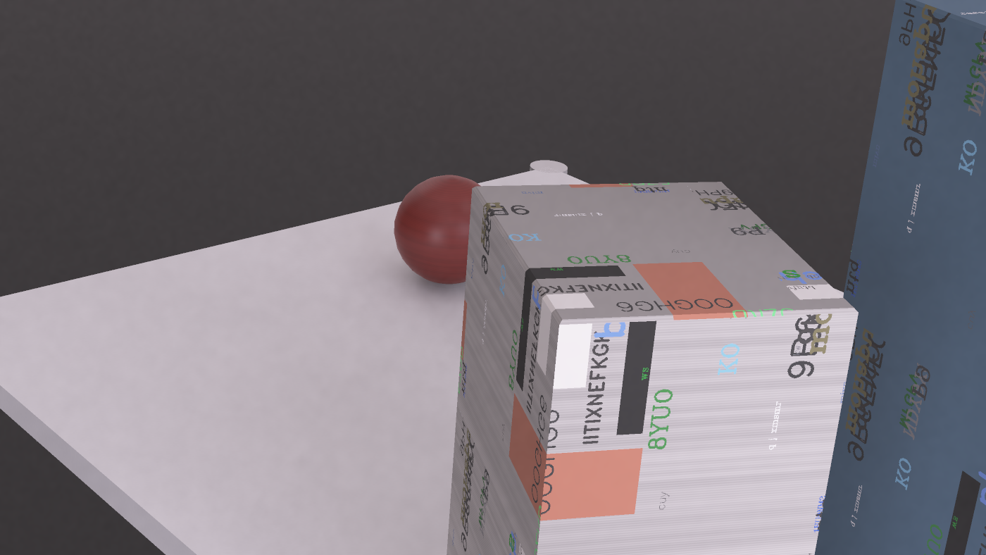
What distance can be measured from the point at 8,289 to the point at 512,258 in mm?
1735

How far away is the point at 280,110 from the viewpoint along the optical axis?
2.71m

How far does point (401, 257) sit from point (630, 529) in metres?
0.31

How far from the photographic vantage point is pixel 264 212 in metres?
2.27

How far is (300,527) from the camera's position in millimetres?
446

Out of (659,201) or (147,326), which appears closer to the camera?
(659,201)

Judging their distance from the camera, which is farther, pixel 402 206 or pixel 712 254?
pixel 402 206

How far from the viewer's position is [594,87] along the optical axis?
2985 mm

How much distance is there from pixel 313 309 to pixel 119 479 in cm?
13.6

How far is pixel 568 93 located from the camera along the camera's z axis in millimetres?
2938

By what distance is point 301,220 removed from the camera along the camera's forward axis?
2.25 m

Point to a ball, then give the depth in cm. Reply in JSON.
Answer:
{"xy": [436, 228], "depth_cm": 58.6}

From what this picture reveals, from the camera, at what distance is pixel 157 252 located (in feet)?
6.91

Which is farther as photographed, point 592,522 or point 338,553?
point 338,553

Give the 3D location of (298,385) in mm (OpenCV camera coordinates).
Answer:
(-66, 37, 525)

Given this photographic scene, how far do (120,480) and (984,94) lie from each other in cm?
27.0

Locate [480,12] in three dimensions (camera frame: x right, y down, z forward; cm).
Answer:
(-2.8, -59.6, 347.2)

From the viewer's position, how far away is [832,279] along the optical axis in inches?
86.03
